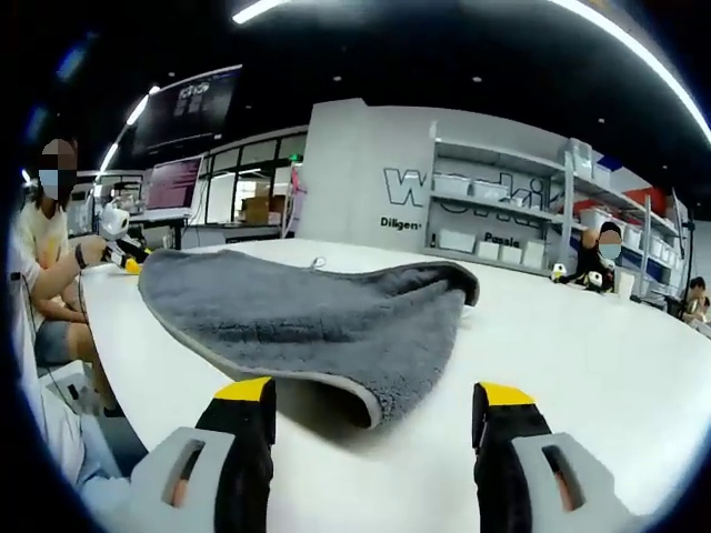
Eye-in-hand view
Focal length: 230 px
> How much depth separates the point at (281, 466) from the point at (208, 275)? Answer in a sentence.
That's about 270 mm.
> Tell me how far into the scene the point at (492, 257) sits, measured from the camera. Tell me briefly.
About 2222 mm.
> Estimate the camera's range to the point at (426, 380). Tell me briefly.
Depth: 152 mm.
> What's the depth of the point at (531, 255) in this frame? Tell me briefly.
Somewhere near 2065 mm.
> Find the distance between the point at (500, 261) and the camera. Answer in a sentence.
It's 2036 mm away.
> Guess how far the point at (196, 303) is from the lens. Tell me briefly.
Depth: 239 mm.
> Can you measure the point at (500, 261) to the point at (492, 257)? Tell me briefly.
~196 mm
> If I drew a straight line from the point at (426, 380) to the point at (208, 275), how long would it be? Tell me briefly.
Roughly 398 mm in a straight line.
